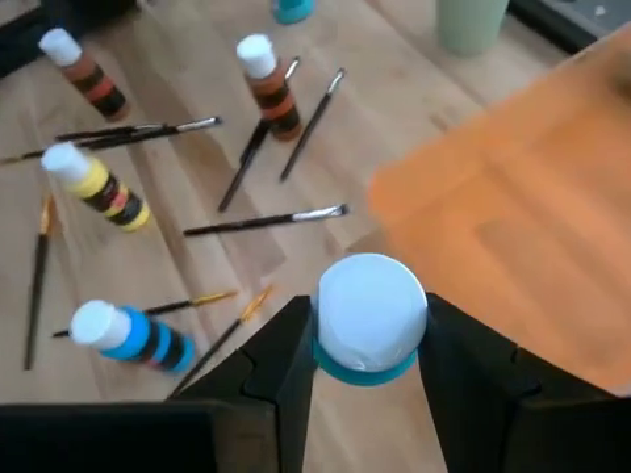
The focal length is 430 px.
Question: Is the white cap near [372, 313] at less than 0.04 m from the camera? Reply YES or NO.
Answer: NO

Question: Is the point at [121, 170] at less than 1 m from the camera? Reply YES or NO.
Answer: YES

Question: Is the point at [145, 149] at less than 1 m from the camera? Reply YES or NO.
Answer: YES

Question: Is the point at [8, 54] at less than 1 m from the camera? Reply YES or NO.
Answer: YES

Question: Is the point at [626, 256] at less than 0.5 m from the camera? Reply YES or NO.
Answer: YES

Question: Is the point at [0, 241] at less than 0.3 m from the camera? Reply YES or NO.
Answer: NO

